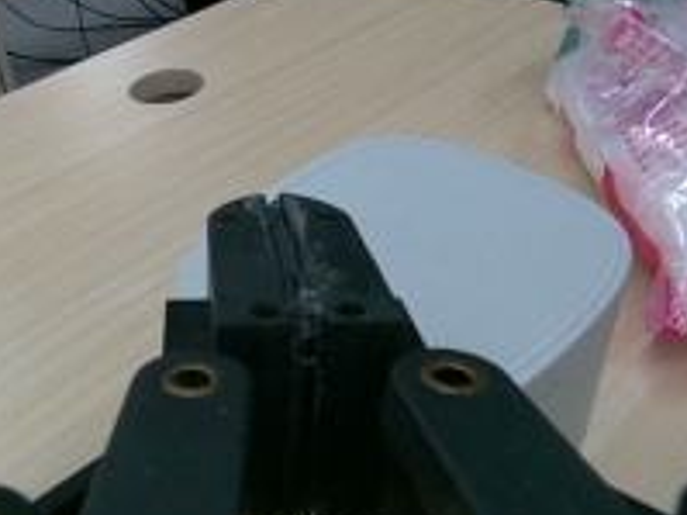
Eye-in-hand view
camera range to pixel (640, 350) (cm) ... 29.8
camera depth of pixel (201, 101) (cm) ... 45.4
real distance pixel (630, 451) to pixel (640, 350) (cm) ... 4.7
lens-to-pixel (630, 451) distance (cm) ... 26.5
